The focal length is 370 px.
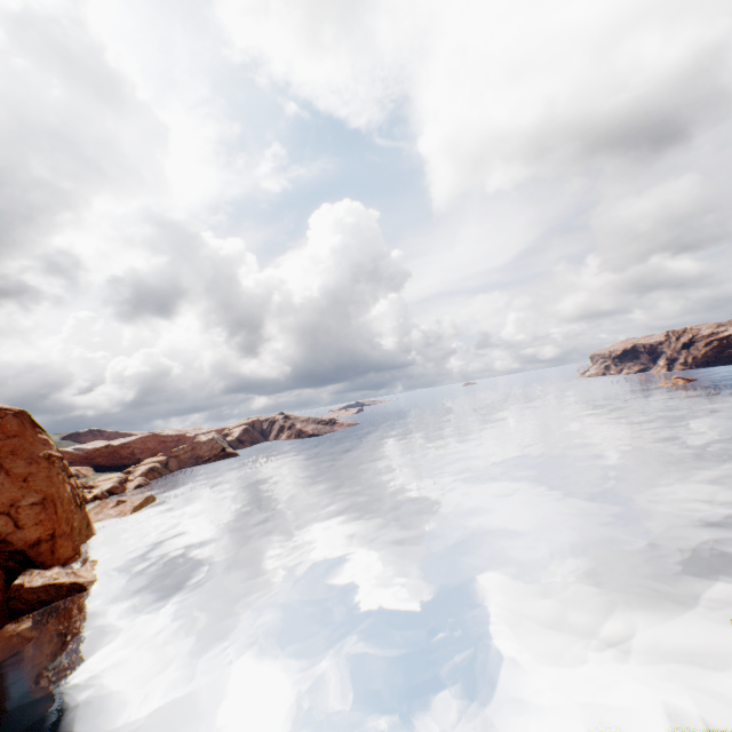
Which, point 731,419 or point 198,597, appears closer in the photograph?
point 198,597

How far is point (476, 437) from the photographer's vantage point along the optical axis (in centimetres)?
7412

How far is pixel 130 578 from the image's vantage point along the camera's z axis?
113 feet

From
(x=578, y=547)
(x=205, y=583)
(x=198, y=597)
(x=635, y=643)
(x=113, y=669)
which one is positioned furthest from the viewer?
(x=205, y=583)

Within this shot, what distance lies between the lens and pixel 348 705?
1605 centimetres

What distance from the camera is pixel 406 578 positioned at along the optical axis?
2559 centimetres

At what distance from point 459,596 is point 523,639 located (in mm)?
4890

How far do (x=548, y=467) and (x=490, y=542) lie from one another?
21288 mm

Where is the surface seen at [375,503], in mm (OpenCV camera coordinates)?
(1150, 16298, 43281)

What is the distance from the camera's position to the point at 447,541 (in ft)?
98.8

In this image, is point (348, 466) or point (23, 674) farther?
point (348, 466)

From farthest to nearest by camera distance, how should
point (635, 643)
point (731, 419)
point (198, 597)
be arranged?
point (731, 419) → point (198, 597) → point (635, 643)

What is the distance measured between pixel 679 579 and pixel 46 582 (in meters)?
47.6

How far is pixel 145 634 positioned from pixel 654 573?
32.2m

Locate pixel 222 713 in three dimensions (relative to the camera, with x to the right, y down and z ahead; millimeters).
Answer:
(-6618, 16005, 16875)

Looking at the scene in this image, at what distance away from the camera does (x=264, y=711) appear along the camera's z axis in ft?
54.1

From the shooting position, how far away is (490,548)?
27.7 m

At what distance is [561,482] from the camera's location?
129ft

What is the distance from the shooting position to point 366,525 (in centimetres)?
3688

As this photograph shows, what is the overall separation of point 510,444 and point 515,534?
3517 cm

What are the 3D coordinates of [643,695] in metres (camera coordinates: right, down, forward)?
(10.64, 12.66, 14.05)

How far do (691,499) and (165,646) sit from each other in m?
40.1

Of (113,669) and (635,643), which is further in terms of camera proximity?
(113,669)
